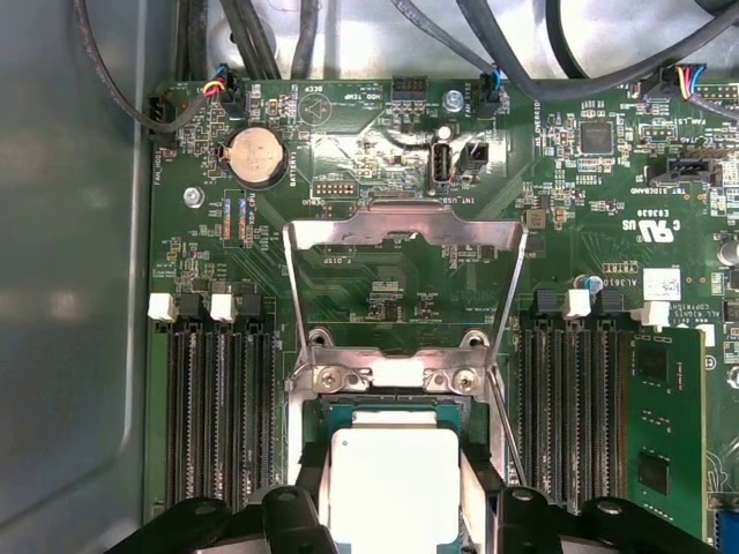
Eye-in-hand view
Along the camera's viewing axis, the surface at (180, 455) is 16.1 cm out.
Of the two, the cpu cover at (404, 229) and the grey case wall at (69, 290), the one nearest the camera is the grey case wall.
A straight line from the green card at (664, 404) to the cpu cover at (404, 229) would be 9.8 cm long.
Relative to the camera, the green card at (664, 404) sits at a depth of 13.7 cm.
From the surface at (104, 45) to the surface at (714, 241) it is 21.6 cm.
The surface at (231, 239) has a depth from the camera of 16.6 cm.
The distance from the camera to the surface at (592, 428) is 15.7 cm.
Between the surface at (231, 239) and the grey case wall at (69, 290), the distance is 5.4 cm.
